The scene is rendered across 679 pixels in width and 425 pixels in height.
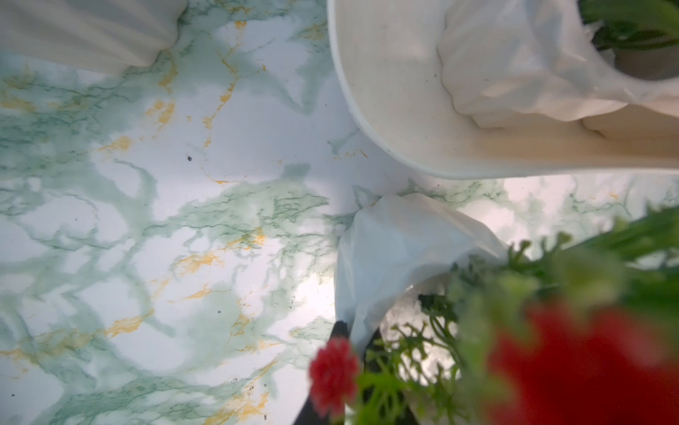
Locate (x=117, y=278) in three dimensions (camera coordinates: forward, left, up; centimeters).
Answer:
(15.9, 15.7, -4.9)

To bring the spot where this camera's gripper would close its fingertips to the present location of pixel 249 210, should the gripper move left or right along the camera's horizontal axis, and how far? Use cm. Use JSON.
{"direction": "left", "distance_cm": 6.8}

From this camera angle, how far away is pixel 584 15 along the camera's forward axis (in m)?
0.076

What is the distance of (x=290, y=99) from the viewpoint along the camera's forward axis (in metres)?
0.148

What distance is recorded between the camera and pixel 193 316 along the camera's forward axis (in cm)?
17.0

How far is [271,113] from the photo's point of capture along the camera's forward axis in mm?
149

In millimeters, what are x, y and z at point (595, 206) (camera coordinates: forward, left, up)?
(191, -197, -5)

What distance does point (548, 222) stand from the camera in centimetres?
19.0

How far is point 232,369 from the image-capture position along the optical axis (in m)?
0.181

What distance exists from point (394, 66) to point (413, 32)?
22mm

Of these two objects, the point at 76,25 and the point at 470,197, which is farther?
the point at 470,197

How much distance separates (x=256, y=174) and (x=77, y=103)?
10.5 centimetres

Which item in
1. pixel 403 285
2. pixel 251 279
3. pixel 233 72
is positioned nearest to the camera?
pixel 403 285

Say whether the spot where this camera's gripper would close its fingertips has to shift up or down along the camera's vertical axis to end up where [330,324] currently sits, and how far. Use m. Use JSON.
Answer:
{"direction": "down", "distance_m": 0.038}

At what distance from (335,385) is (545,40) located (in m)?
0.124

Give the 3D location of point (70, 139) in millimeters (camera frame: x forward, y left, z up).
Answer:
(141, 166, 34)

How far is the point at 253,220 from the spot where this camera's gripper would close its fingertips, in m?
0.100

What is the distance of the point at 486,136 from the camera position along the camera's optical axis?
6.34 inches

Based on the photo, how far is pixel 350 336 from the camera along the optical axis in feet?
0.271

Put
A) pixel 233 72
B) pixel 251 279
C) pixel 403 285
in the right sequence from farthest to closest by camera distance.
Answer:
1. pixel 251 279
2. pixel 233 72
3. pixel 403 285

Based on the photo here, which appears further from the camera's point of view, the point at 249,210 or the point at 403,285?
the point at 249,210

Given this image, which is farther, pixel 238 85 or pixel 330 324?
pixel 330 324

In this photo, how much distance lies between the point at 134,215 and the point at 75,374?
12.2 cm

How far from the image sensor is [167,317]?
16.8cm

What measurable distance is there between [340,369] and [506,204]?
17.3 centimetres

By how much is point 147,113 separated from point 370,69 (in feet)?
0.448

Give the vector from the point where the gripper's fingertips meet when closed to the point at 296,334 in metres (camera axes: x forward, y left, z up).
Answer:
(0.086, 0.041, -0.045)
